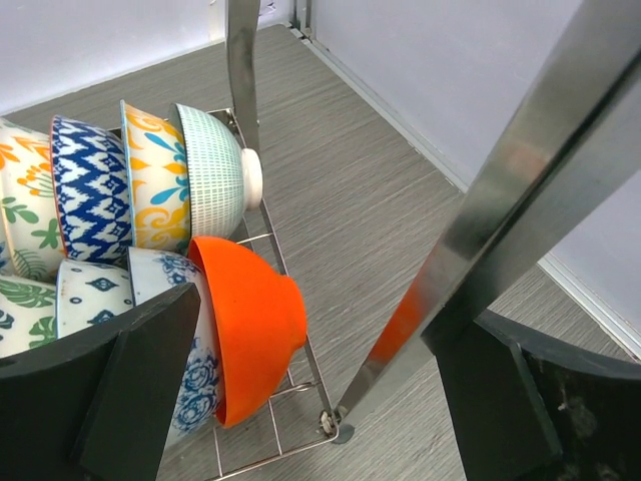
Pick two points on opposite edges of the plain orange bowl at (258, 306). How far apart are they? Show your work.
Real span: about 8.7 cm
Opposite edges: (240, 246), (267, 399)
Span in the image = sqrt((267 - 240)^2 + (399 - 246)^2) = 155 px
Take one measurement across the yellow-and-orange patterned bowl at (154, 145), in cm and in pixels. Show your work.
Real span: about 3.5 cm
Opposite edges: (128, 178), (186, 172)
Span in the image = sqrt((186 - 128)^2 + (178 - 172)^2) = 58 px
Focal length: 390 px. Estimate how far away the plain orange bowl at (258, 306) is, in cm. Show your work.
Depth = focal length * real span / span in the image = 390 * 8.7 / 155 = 21.9 cm
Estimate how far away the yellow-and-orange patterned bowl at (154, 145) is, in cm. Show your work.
Depth = focal length * real span / span in the image = 390 * 3.5 / 58 = 23.5 cm
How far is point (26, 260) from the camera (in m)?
0.23
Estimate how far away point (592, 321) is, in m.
0.35
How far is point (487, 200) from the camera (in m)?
0.07
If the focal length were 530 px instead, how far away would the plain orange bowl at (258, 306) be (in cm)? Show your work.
Depth = focal length * real span / span in the image = 530 * 8.7 / 155 = 29.7 cm
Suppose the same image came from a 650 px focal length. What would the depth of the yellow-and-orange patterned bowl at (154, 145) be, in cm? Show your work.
Depth = focal length * real span / span in the image = 650 * 3.5 / 58 = 39.2 cm
